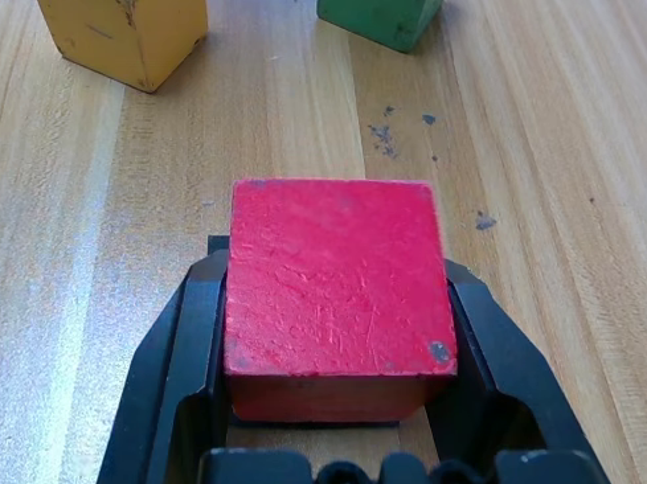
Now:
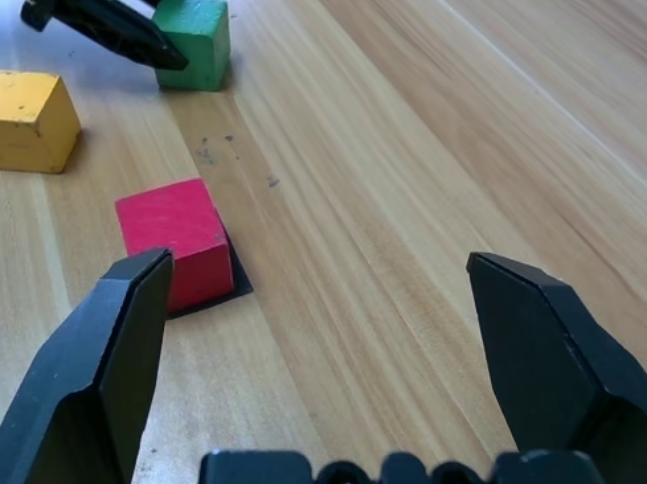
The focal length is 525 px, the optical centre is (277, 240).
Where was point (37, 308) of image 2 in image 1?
[32, 315]
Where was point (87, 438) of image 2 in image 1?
on the gripper
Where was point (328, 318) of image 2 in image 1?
out of view
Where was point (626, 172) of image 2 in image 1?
out of view
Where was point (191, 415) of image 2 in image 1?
out of view
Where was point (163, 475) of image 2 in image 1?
out of view
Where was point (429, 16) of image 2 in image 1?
out of view
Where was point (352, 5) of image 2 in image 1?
out of view
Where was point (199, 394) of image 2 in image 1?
out of view
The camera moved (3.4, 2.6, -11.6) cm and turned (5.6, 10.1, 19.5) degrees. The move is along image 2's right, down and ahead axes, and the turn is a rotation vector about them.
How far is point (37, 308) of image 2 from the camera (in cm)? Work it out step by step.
Match in image 1: (32, 315)
Lens distortion: small
Corrected for the turn = (32, 315) rotated by (-5.6, -10.1, -19.5) degrees = (-44, 484)
Parallax in y = 484 - 308 = 176 px
Pixels from centre = 484 - 240 = 244 px
Depth = (focal length · move down - pixels from centre · move ahead) / parallax = (525 · 2.6 - 244 · (-11.6)) / 176 = (1365 - (-2830.4)) / 176 = 4195.4 / 176 = 23.8 cm
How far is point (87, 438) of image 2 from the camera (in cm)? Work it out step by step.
Match in image 1: it moves with the camera, so can't triangulate
Depth ≈ 8.3 cm
